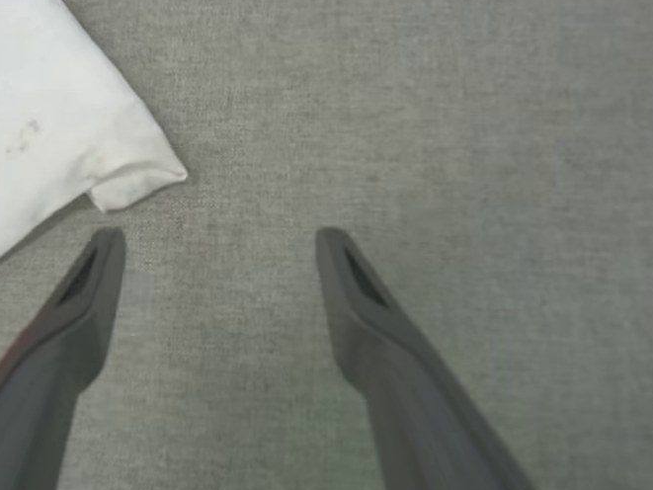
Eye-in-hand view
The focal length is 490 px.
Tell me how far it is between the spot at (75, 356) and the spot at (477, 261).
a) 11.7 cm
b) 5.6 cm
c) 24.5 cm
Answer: a) 11.7 cm
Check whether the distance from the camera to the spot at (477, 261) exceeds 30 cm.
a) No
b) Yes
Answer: a) No
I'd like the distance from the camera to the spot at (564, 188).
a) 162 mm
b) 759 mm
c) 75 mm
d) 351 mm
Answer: a) 162 mm
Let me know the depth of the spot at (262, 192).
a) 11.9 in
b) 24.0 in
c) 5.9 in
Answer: c) 5.9 in
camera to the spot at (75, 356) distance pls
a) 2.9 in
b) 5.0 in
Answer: a) 2.9 in
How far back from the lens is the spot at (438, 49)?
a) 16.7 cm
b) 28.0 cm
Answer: a) 16.7 cm
